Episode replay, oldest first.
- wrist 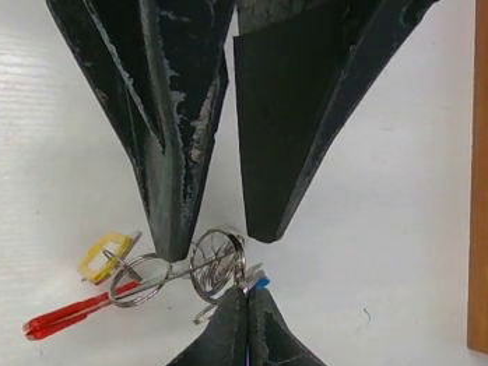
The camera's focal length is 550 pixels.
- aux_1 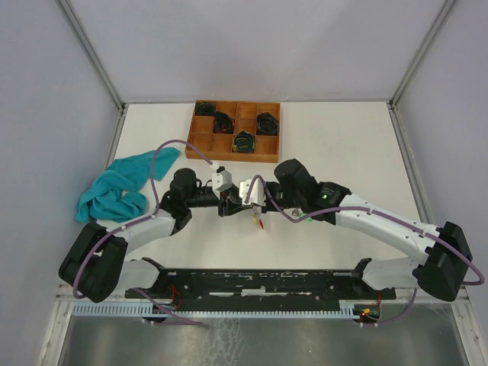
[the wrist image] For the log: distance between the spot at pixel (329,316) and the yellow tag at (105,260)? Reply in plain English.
As the crow flies, the spot at pixel (329,316) to the yellow tag at (105,260) is 14.4 centimetres.

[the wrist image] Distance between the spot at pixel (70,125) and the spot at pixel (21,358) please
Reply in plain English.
The Euclidean distance from the spot at pixel (70,125) to the spot at pixel (21,358) measures 12.3 centimetres.

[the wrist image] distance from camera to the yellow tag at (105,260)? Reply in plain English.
The yellow tag at (105,260) lies at roughly 28.5 centimetres from the camera.

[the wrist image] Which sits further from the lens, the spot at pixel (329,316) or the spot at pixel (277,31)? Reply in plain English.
Measured from the camera, the farther of the spot at pixel (277,31) and the spot at pixel (329,316) is the spot at pixel (329,316).

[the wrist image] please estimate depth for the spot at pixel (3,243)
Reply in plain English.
The distance from the camera to the spot at pixel (3,243) is 27.5 centimetres.

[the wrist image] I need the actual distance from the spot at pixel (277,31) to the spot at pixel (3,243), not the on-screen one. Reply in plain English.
Going straight from the spot at pixel (277,31) to the spot at pixel (3,243) covers 20.0 centimetres.

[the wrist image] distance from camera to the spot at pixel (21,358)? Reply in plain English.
From the look of it, the spot at pixel (21,358) is 27.3 centimetres from the camera.

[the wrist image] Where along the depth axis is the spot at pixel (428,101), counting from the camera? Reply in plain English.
From where the picture was taken, the spot at pixel (428,101) is about 37.6 centimetres away.

